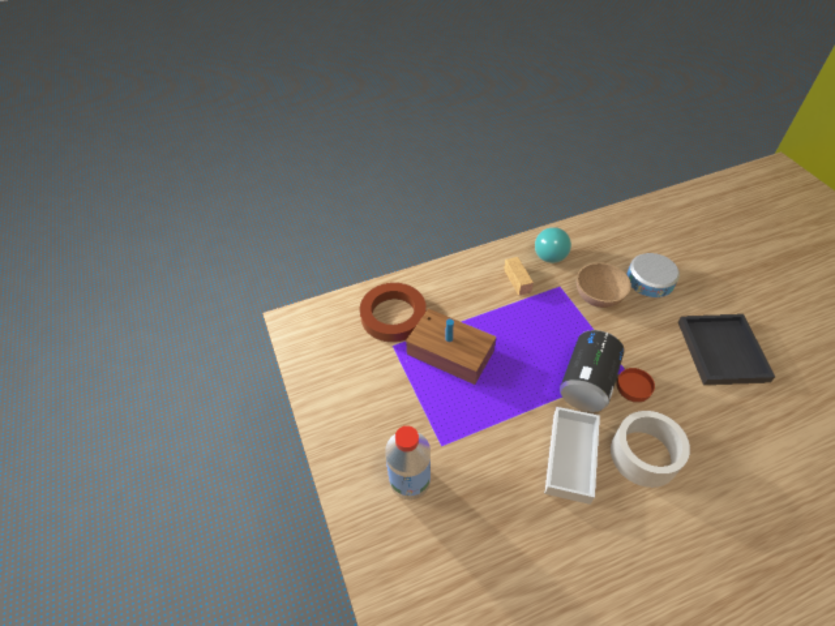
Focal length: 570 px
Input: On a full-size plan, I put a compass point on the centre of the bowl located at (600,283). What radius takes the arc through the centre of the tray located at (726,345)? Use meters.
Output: 0.22 metres
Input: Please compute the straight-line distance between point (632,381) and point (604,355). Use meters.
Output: 0.09 metres
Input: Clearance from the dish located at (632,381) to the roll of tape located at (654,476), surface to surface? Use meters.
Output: 0.04 metres
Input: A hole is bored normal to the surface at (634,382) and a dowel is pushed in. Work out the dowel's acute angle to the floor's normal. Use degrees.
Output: 0 degrees
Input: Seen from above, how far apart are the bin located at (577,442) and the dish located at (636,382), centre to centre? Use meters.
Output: 0.17 metres
